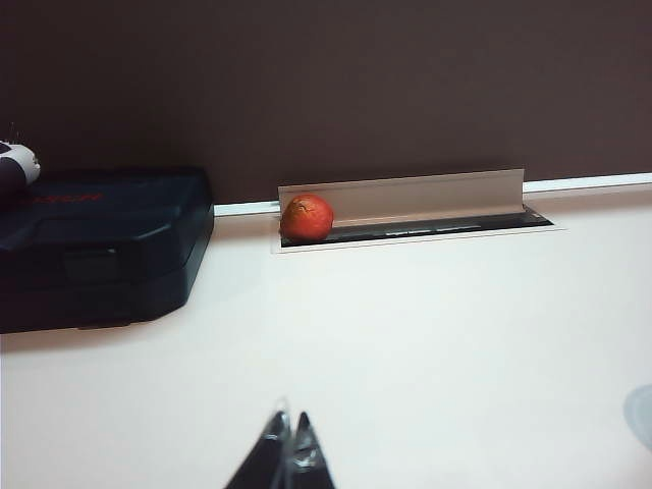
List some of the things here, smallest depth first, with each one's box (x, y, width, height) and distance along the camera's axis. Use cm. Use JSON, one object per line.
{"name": "black plastic tool case", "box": [0, 170, 214, 163], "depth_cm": 42.5}
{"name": "white and black device", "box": [0, 141, 41, 56], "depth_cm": 54.2}
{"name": "red pomegranate", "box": [280, 194, 53, 47], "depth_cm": 60.8}

